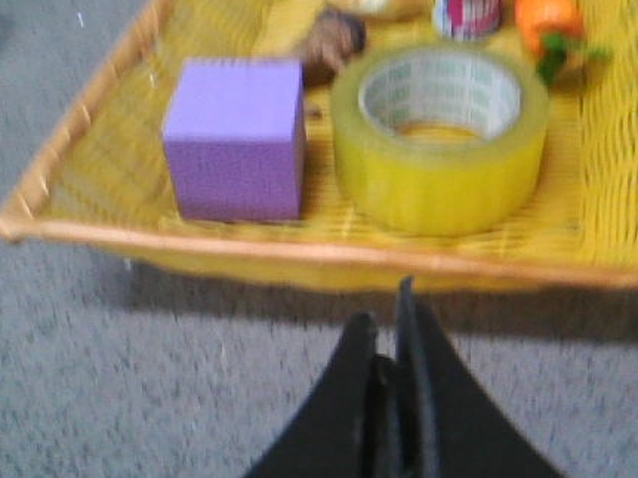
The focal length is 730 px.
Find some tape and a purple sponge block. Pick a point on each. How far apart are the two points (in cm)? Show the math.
Tape: at (418, 187), depth ≈ 33.7 cm
Purple sponge block: at (233, 128), depth ≈ 33.2 cm
Difference in the image plane ≈ 8.9 cm
Depth difference = 33.7 − 33.2 = 0.5 cm
Total distance = √(difference in the image plane² + depth difference²) = √(8.9² + 0.5²) = 8.9 cm
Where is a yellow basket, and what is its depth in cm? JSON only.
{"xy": [622, 213], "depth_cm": 33.8}
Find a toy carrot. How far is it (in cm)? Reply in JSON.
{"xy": [549, 21], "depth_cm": 44.6}
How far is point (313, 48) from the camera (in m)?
0.44
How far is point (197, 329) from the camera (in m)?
0.34
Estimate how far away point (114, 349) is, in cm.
33.2
